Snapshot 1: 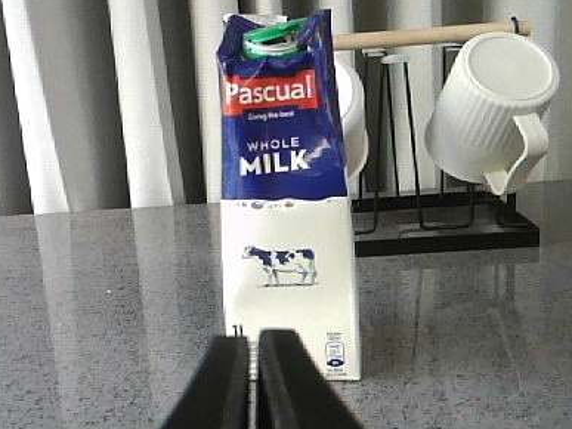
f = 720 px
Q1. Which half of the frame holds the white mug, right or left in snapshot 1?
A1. right

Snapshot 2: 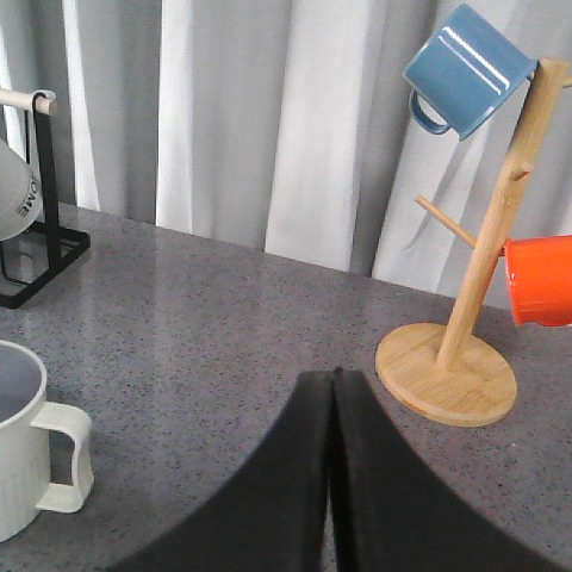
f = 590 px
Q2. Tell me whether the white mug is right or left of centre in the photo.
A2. left

